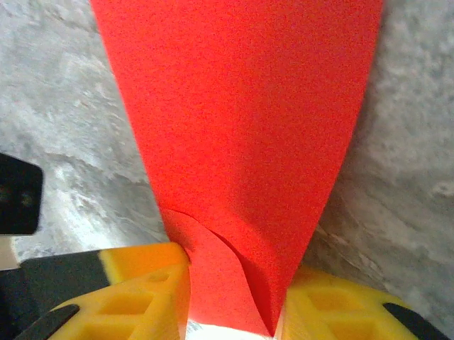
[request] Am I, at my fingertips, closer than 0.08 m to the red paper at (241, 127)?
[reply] Yep
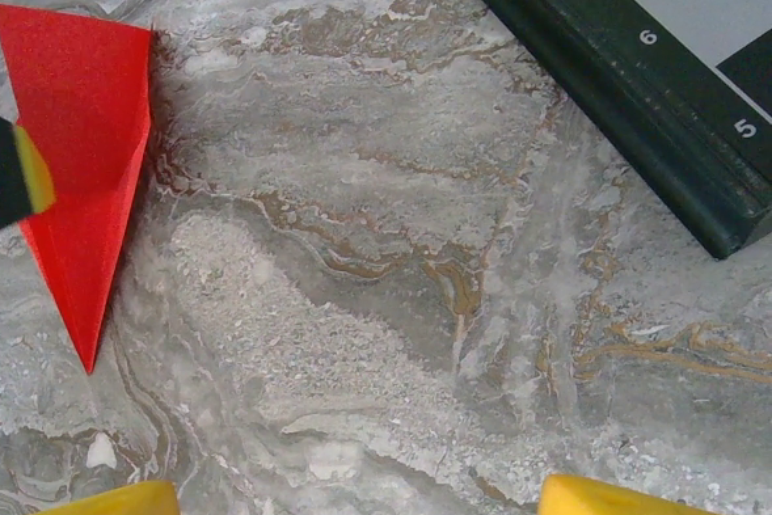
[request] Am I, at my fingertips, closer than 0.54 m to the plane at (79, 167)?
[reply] Yep
